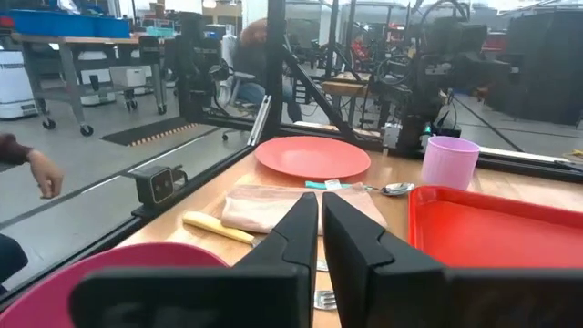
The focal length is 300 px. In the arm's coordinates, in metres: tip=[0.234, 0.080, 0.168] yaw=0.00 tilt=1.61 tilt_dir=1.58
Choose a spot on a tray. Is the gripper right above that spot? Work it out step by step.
Tray: at (478, 230)
Going straight down, the gripper lands: below the image
Offset right in the image: about 0.273 m
Offset up in the image: about 0.280 m
Image right, in the arm's axes = (cos(yaw), sin(yaw)) = (cos(0.00), sin(0.00)) = (1.000, 0.000)
Image up, in the arm's axes = (-sin(yaw), cos(yaw)) = (0.000, 1.000)
Move = offset right * image right + offset up * image up = 0.273 * (1.000, 0.000) + 0.280 * (0.000, 1.000) = (0.273, 0.280) m
New position = tip + move = (0.234, 0.080) + (0.273, 0.280) = (0.507, 0.360) m
Length of the move = sqrt(0.273^2 + 0.280^2) = 0.391 m
Lined up (within 0.02 m)? 0.391 >= 0.02, so no
